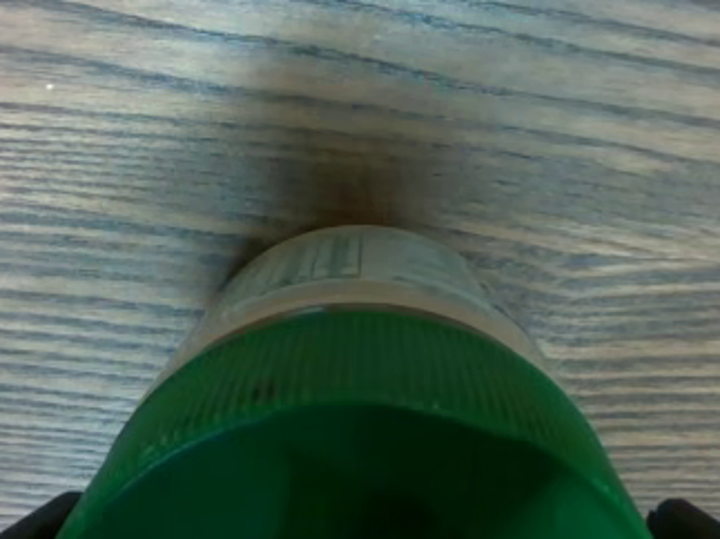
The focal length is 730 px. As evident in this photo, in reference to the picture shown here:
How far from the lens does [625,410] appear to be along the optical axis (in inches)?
6.00

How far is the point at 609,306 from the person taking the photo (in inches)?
5.79

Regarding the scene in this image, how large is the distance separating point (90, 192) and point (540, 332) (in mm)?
94

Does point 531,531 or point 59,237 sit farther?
point 59,237

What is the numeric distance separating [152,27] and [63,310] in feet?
0.194

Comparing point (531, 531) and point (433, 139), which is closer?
point (531, 531)

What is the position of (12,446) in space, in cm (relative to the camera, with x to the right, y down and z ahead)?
(-7.4, 3.8, 15.6)

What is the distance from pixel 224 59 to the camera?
0.137 m

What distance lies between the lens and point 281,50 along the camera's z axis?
136mm

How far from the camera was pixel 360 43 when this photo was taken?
5.35 inches

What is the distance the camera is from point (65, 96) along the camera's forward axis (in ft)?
0.455

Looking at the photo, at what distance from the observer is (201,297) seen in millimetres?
147

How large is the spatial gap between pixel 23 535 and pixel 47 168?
83 mm

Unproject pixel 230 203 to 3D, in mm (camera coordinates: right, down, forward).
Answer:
(-25, -13, 143)

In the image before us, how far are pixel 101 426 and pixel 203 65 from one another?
0.078 m

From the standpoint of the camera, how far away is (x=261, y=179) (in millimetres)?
142

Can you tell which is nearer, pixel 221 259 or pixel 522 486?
pixel 522 486

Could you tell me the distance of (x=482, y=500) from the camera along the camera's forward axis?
0.064 meters

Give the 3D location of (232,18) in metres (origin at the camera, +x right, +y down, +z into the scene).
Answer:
(-0.024, -0.047, 0.135)

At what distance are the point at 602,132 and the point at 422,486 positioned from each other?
97 mm
